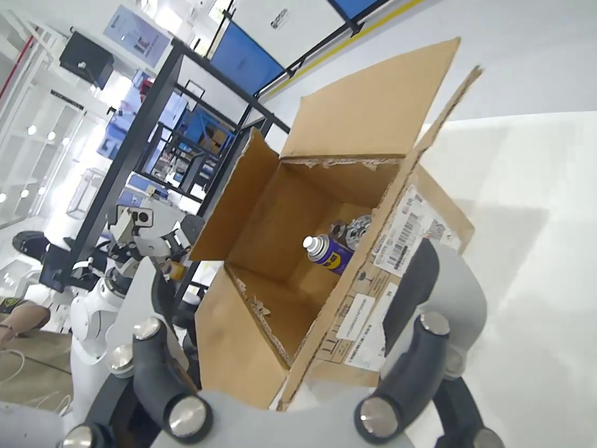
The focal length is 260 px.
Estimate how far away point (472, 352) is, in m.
0.268
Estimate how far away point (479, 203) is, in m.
0.322
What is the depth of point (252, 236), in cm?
50.6
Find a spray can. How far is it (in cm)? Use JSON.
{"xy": [323, 251], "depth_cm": 37.2}
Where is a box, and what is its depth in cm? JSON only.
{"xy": [275, 317], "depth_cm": 35.6}
